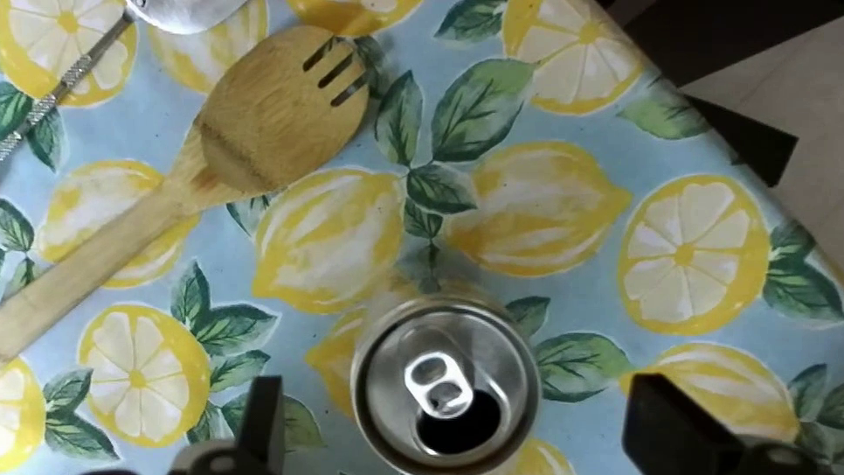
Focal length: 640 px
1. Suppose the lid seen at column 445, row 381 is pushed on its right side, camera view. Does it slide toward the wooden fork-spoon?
yes
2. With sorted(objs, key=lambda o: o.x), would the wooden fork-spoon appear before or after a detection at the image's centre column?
before
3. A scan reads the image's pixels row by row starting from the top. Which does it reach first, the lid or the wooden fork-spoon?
the wooden fork-spoon
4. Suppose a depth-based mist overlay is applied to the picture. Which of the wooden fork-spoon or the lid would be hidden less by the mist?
the lid
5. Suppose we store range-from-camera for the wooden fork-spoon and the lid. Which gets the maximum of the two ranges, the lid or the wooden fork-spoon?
the wooden fork-spoon
